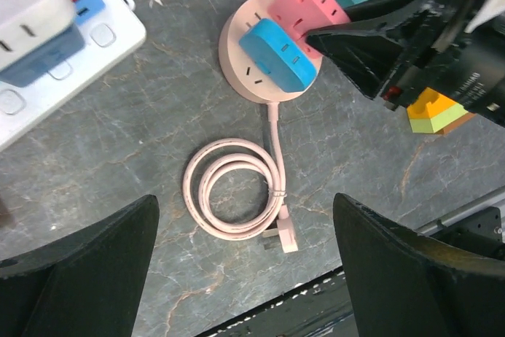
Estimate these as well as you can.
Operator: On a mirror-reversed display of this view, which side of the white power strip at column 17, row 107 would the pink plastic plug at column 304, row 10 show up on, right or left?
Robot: left
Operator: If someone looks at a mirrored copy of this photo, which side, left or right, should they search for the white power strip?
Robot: right
